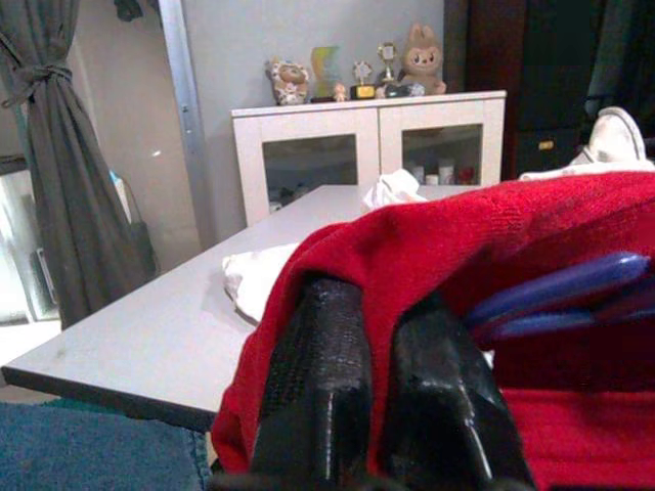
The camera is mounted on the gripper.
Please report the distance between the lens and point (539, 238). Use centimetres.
6.8 cm or so.
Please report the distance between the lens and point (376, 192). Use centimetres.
44.0 cm or so.
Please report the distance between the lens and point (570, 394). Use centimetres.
10.2 cm or so.
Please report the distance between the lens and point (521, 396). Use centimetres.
10.2 cm or so.
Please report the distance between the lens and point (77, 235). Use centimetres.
120.3 cm or so.
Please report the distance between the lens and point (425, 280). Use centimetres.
6.3 cm or so.
